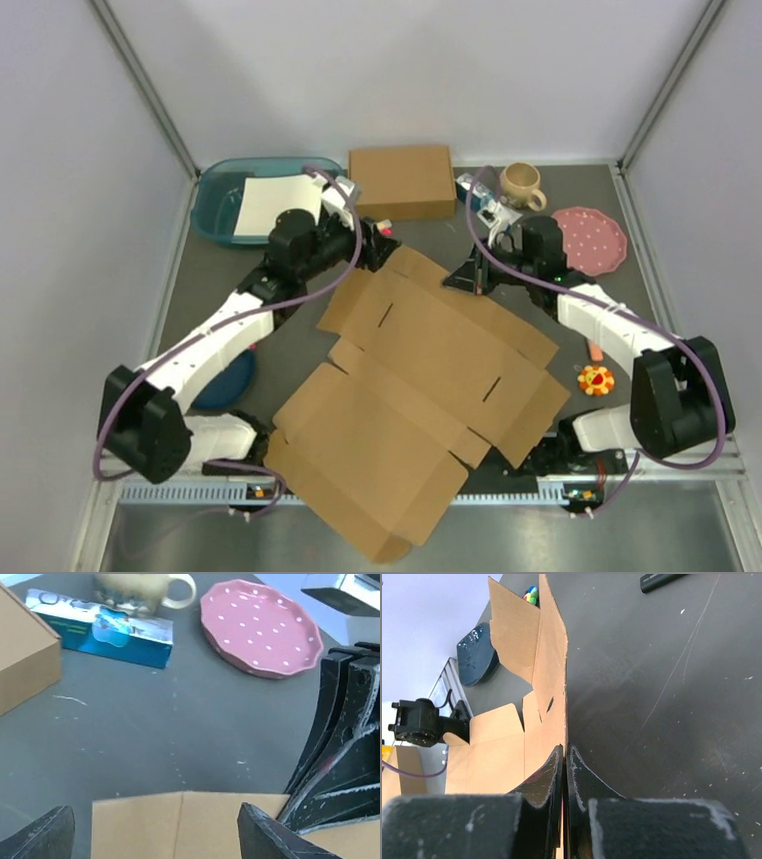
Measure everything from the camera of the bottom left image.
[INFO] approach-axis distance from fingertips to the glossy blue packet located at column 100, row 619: 37.4 centimetres.
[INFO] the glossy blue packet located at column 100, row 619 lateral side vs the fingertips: Left.
